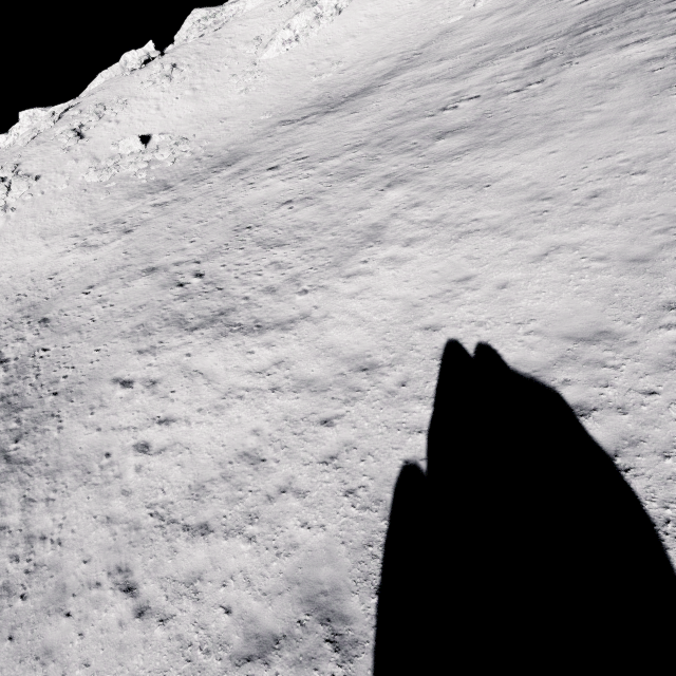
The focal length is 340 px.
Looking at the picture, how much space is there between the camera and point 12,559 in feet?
31.7

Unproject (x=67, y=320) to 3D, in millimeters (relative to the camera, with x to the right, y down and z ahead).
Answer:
(-14353, -923, 17906)

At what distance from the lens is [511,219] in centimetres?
1141

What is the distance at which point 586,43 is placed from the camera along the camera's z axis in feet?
54.0

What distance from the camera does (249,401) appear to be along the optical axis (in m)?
10.8

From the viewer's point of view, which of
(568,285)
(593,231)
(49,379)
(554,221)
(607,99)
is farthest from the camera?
(49,379)

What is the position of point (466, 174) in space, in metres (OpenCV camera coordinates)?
(5.26, -6.68, 13.84)

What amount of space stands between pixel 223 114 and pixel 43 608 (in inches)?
1548

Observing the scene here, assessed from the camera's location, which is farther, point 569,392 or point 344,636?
point 569,392

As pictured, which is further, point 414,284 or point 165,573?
point 414,284

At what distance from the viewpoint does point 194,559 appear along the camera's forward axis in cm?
819

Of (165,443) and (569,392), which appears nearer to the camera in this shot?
(569,392)

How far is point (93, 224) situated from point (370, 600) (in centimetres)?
3286

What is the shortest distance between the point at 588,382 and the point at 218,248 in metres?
16.6

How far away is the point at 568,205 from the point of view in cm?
1068

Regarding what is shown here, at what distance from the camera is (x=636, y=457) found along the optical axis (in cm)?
621

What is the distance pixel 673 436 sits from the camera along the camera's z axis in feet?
20.2

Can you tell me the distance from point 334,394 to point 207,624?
5.88 m

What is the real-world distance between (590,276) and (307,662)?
10823 mm

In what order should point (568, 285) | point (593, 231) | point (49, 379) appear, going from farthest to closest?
point (49, 379) > point (593, 231) > point (568, 285)

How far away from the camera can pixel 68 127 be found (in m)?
37.2

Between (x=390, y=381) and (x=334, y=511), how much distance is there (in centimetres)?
363

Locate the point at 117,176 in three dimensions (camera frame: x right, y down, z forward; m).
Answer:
(-20.42, -14.94, 31.34)
